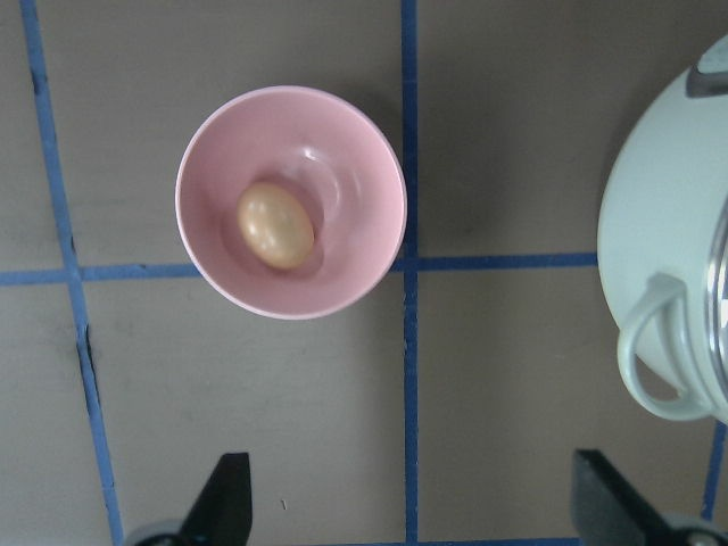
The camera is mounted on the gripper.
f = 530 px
Question: how wide would u say the pink bowl is
Answer: 13.2 centimetres

